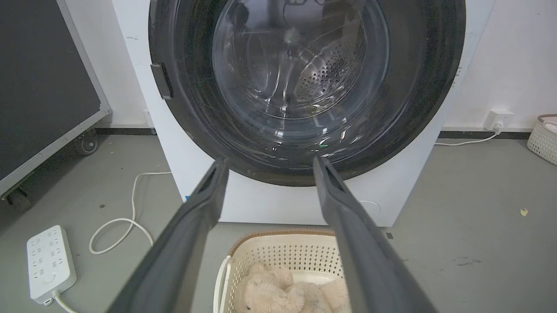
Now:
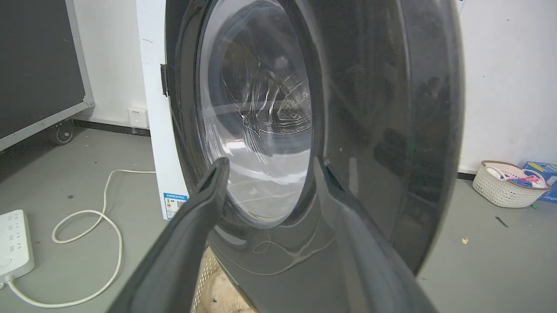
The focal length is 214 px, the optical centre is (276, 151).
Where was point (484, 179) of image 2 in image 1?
[542, 137]
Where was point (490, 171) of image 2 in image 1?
[549, 127]
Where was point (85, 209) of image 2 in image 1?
[117, 218]
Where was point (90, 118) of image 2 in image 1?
[111, 124]
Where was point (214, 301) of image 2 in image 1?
[248, 308]
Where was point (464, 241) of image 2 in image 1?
[524, 212]
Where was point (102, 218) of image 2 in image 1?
[132, 225]
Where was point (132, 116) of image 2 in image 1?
[148, 117]
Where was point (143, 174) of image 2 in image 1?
[166, 175]
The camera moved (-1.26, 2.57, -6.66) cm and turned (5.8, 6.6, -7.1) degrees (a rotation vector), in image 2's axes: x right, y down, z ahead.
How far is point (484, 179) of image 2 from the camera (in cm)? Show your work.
Match in image 1: (542, 137)
Lens distortion: too large to triangulate
Estimated depth ≈ 107.9 cm
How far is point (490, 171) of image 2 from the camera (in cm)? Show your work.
Match in image 1: (549, 127)
Lens distortion: too large to triangulate
Estimated depth ≈ 106.0 cm
